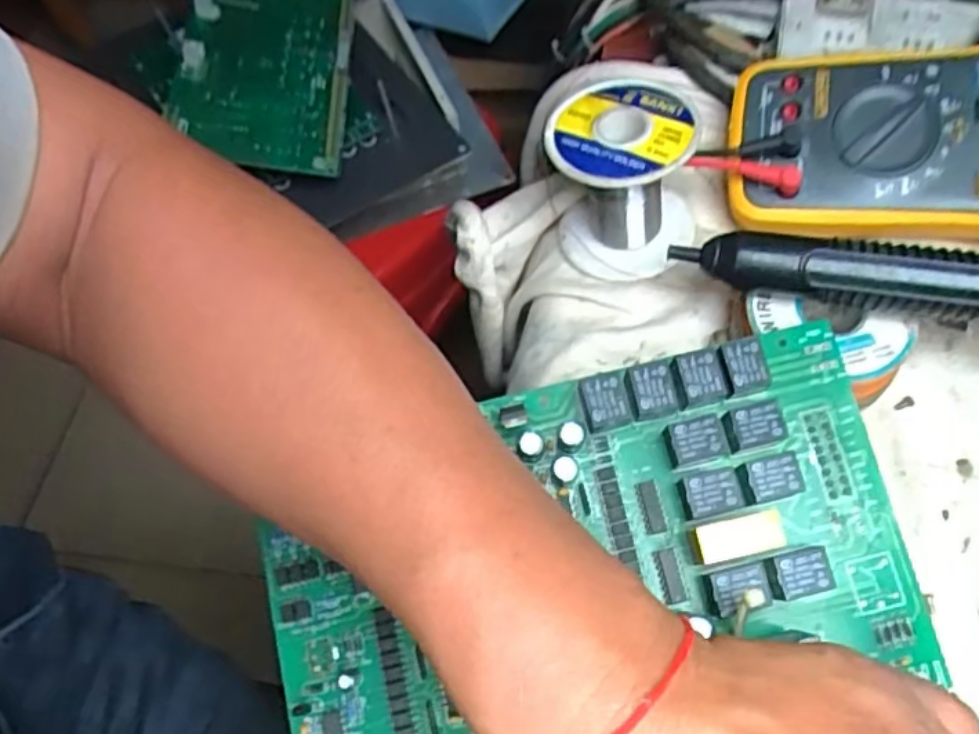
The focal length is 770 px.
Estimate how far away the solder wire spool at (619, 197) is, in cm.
35.4
